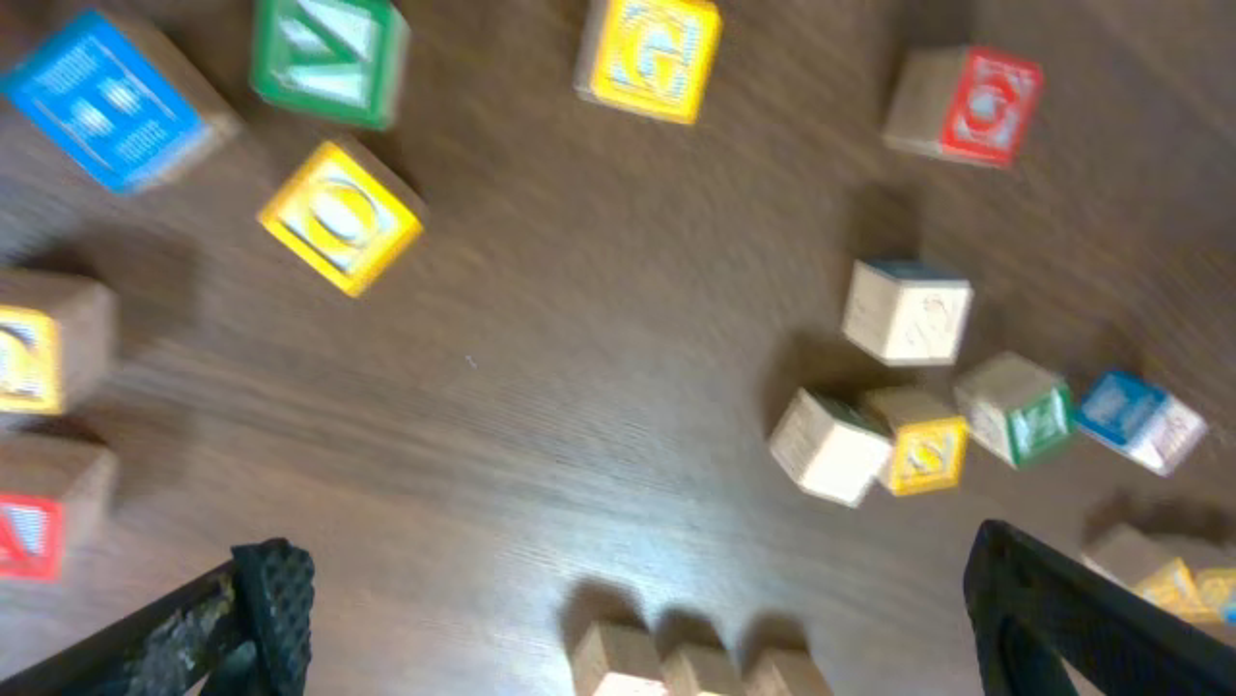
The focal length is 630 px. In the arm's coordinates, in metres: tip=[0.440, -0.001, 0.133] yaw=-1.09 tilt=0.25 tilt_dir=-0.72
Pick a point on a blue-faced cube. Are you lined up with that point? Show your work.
Blue-faced cube: at (1130, 414)
Spot straight below the gripper: (526, 304)
Error right in the image ≈ 0.268 m
Error up in the image ≈ -0.062 m
Image right, in the arm's axes = (cos(yaw), sin(yaw)) = (cos(-1.09), sin(-1.09)) = (0.462, -0.887)
Image up, in the arm's axes = (-sin(yaw), cos(yaw)) = (0.887, 0.462)
Move = error right · image right + error up · image up = 0.268 · (0.462, -0.887) + (-0.062) · (0.887, 0.462) = (0.069, -0.266) m
New position = tip + move = (0.440, -0.001) + (0.069, -0.266) = (0.509, -0.267) m
Distance to move = √(0.069² + (-0.266)²) = 0.275 m
Lined up (within 0.02 m)? 0.275 ≥ 0.02, so no
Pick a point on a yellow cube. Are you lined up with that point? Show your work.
Yellow cube: at (340, 213)
Spot straight below the gripper: (526, 304)
Error right in the image ≈ -0.051 m
Error up in the image ≈ 0.039 m
Image right, in the arm's axes = (cos(yaw), sin(yaw)) = (cos(-1.09), sin(-1.09)) = (0.462, -0.887)
Image up, in the arm's axes = (-sin(yaw), cos(yaw)) = (0.887, 0.462)
Move = error right · image right + error up · image up = -0.051 · (0.462, -0.887) + 0.039 · (0.887, 0.462) = (0.011, 0.063) m
New position = tip + move = (0.440, -0.001) + (0.011, 0.063) = (0.451, 0.062) m
Distance to move = √(0.011² + 0.063²) = 0.064 m
Lined up (within 0.02 m)? 0.064 ≥ 0.02, so no
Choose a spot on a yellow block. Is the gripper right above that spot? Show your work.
Yellow block: at (31, 385)
Spot straight below the gripper: (526, 304)
Error right in the image ≈ -0.138 m
Error up in the image ≈ -0.005 m
Image right, in the arm's axes = (cos(yaw), sin(yaw)) = (cos(-1.09), sin(-1.09)) = (0.462, -0.887)
Image up, in the arm's axes = (-sin(yaw), cos(yaw)) = (0.887, 0.462)
Move = error right · image right + error up · image up = -0.138 · (0.462, -0.887) + (-0.005) · (0.887, 0.462) = (-0.068, 0.120) m
New position = tip + move = (0.440, -0.001) + (-0.068, 0.120) = (0.372, 0.119) m
Distance to move = √((-0.068)² + 0.120²) = 0.138 m
Lined up (within 0.02 m)? 0.138 ≥ 0.02, so no
